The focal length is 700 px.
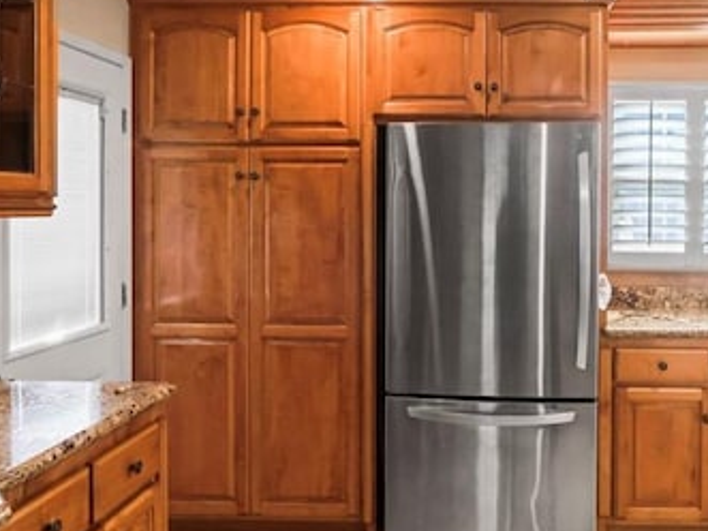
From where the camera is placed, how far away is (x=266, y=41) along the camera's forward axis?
9.71 ft

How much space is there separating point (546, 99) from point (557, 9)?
1.18ft

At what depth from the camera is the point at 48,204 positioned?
2.00 metres

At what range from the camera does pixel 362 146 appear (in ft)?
9.42

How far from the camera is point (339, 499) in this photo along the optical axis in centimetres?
296

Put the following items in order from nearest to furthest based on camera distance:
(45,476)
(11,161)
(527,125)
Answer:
(45,476)
(11,161)
(527,125)

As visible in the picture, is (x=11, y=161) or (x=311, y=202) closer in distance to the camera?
(x=11, y=161)

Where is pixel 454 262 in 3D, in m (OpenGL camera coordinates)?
(0.39, 0.01, -2.62)

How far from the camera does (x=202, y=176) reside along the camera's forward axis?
9.94ft

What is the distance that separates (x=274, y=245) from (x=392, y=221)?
54cm

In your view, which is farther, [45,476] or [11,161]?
[11,161]

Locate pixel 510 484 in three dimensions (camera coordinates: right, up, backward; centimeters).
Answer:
(60, -83, -260)

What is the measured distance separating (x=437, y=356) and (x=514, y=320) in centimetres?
33

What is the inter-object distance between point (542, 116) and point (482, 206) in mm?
480

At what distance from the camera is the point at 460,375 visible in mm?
2642

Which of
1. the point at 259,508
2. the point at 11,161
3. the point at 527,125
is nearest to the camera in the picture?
the point at 11,161

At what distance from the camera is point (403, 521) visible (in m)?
2.74

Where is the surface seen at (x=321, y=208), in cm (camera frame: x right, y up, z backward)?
(-12, 23, -293)

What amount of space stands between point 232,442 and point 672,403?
5.99 feet

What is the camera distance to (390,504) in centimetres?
277

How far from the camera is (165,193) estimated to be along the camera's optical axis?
3.05 metres

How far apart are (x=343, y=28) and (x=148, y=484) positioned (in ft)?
6.12

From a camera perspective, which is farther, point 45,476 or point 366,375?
point 366,375
